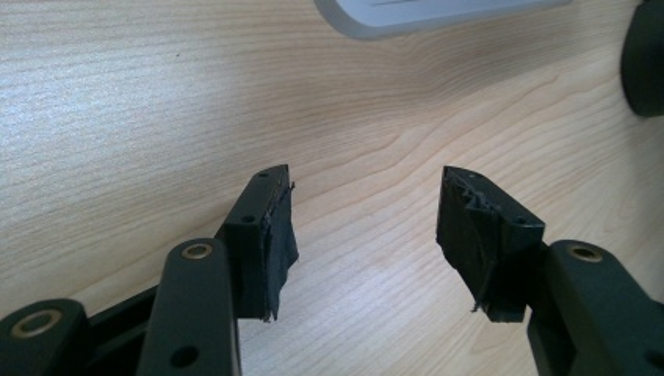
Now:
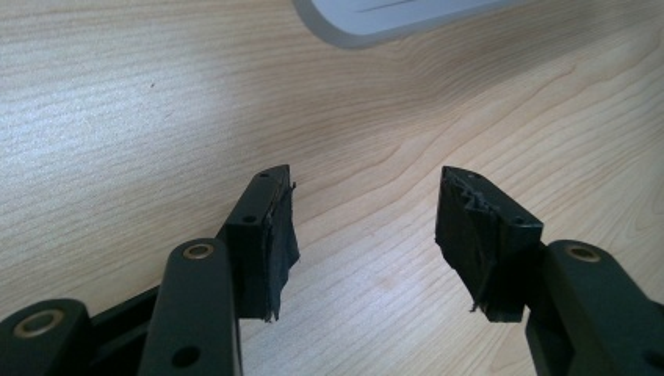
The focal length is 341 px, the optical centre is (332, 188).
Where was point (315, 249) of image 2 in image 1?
[320, 224]
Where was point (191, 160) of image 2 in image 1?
[210, 130]
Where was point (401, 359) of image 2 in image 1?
[392, 335]
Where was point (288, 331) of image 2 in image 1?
[291, 300]
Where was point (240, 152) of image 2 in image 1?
[255, 127]
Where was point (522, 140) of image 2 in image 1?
[508, 139]
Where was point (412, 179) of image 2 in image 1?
[410, 166]
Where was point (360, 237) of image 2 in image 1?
[361, 217]
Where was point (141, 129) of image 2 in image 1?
[165, 96]
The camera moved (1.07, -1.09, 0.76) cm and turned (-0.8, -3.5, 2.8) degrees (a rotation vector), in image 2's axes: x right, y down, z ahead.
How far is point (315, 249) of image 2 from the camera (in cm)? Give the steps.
In image 1: (320, 224)
Lens distortion: small
Corrected for the turn = (320, 224) rotated by (0.8, 3.5, -2.8) degrees = (342, 219)
Shift in y = 219 - 249 = -30 px
Pixels from centre = 219 - 188 = 31 px
Depth = (focal length × move down - pixels from centre × move ahead) / shift = (341 × (-1.09) - 31 × 0.76) / (-30) = (-371.69 - 23.56) / (-30) = -395.25 / (-30) = 13.2 cm
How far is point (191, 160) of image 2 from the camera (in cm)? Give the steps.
In image 1: (210, 130)
Lens distortion: small
Corrected for the turn = (210, 130) rotated by (0.8, 3.5, -2.8) degrees = (230, 132)
Shift in x = 230 - 191 = 39 px
Pixels from centre = 230 - 332 = -102 px
Depth = (focal length × move right - pixels from centre × move ahead) / shift = (341 × 1.07 - (-102) × 0.76) / 39 = (364.87 - (-77.52)) / 39 = 442.39 / 39 = 11.3 cm
